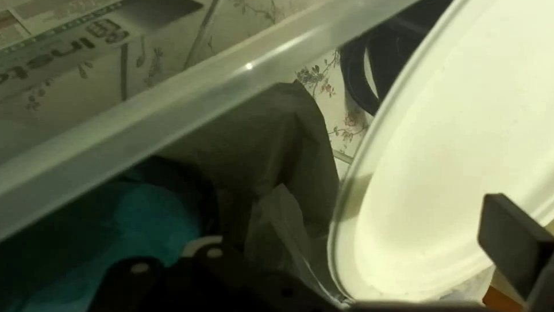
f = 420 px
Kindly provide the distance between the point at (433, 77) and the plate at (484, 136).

8.1 cm.

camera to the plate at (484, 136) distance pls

23.2 cm.

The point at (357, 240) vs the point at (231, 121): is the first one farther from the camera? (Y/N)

N.

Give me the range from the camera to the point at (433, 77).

17.2 cm.

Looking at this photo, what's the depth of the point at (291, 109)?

27.2 cm.

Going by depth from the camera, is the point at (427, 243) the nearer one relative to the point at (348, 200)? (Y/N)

N.

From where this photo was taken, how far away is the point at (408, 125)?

18.2 cm.

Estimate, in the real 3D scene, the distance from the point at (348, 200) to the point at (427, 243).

13.9 cm.

